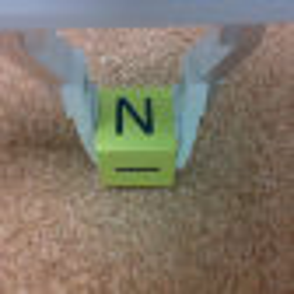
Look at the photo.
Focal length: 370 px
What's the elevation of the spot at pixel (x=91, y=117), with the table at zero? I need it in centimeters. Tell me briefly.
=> Relative to the table, the height of the spot at pixel (x=91, y=117) is 4.2 centimetres.
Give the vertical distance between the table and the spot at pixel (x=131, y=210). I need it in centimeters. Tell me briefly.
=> The spot at pixel (x=131, y=210) is 0.0 centimetres above the table.
